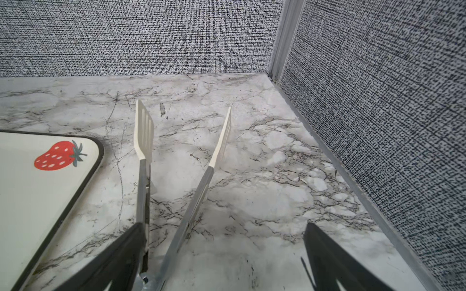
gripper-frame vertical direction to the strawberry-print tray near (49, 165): Down
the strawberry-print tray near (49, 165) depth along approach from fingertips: 0.132 m
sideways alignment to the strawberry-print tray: Left by 0.263 m
